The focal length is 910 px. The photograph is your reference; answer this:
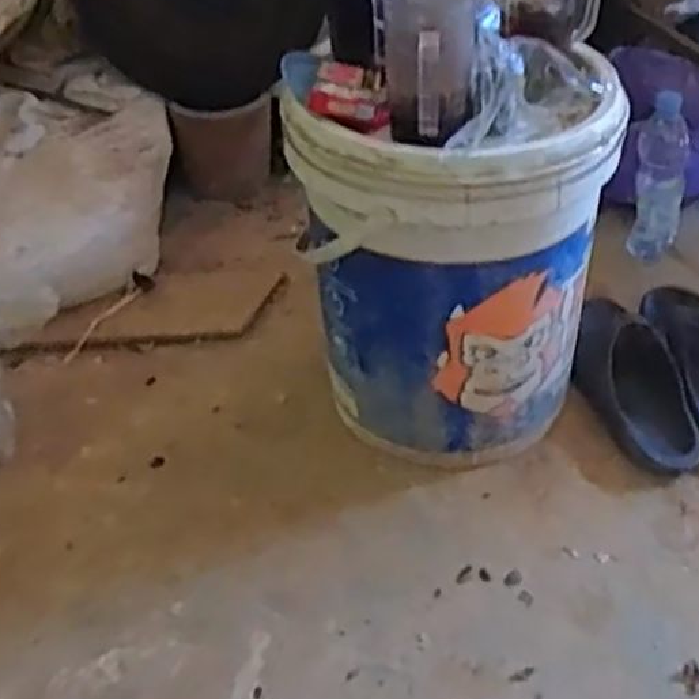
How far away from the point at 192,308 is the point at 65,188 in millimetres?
218

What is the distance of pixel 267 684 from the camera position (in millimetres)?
786

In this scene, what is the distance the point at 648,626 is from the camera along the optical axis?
79.4 centimetres

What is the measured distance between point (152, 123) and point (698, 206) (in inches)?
29.80

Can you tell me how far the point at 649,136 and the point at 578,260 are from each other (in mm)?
363

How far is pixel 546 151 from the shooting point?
0.68 m

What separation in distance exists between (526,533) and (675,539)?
5.41 inches

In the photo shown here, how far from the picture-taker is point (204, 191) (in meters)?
1.31

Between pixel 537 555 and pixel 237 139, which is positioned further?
pixel 237 139

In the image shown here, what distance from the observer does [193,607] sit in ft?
2.78

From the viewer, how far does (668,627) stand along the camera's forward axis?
2.599 ft

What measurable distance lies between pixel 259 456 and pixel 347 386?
120 mm

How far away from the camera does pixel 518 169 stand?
27.08 inches

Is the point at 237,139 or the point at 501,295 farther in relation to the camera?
the point at 237,139

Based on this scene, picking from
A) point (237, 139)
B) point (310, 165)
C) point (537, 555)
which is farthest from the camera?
point (237, 139)

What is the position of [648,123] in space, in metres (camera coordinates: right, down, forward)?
(0.369, -0.280, 1.063)

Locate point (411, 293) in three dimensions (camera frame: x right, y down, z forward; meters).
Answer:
(0.056, -0.053, 0.798)

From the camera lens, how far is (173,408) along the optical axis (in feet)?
3.35

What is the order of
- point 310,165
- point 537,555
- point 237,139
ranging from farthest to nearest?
point 237,139 > point 537,555 > point 310,165

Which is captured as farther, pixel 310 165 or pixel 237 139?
pixel 237 139

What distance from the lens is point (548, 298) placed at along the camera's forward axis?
2.654 feet

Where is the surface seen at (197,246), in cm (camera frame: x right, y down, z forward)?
(-19.6, -14.2, 121.9)

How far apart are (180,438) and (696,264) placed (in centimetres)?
68.1
